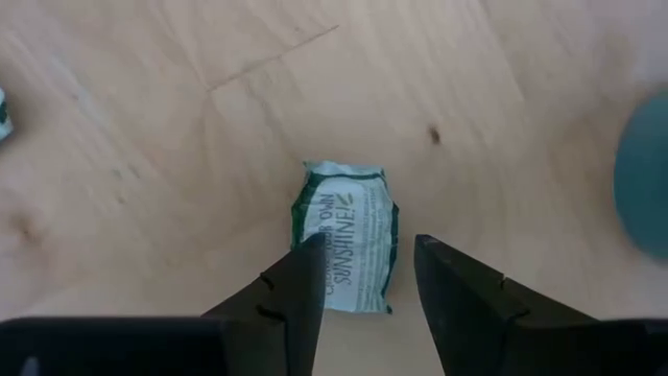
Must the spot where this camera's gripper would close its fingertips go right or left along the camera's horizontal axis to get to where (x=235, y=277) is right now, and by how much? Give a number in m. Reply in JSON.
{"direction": "left", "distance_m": 0.044}

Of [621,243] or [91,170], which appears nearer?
[91,170]

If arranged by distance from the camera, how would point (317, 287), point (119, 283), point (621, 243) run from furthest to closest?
point (621, 243)
point (119, 283)
point (317, 287)

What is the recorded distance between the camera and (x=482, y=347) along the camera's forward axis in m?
0.066

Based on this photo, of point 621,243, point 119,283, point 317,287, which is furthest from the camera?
point 621,243

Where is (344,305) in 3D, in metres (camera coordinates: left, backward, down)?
(-0.003, -0.108, 0.037)

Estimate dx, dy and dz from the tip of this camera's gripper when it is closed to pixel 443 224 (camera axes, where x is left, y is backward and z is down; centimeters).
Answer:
(-2.7, -1.0, -0.6)

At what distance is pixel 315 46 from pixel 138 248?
0.086 meters

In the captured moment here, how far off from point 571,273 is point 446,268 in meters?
0.078

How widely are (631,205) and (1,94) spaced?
0.206 m

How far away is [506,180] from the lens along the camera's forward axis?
121 mm

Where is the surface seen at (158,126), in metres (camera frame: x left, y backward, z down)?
(0.056, -0.106, -0.020)

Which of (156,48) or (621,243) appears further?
(621,243)

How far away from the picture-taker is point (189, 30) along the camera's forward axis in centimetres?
10.5

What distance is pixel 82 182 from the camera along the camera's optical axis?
0.341ft

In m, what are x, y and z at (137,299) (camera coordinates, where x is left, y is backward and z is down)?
(0.064, -0.108, 0.035)

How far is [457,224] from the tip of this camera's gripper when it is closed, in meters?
0.035

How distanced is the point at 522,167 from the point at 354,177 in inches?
2.53

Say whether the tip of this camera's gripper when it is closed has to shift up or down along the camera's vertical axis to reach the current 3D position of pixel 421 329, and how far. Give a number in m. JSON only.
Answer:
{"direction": "down", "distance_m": 0.032}

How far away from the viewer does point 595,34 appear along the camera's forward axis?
0.122 m

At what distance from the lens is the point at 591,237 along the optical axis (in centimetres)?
12.7

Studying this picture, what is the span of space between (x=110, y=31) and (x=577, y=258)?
0.585 ft

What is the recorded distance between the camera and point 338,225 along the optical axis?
0.104 m

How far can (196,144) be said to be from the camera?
0.353 ft

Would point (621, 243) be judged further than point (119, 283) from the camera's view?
Yes

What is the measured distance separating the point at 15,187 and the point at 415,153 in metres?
0.126

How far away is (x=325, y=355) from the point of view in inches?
4.61
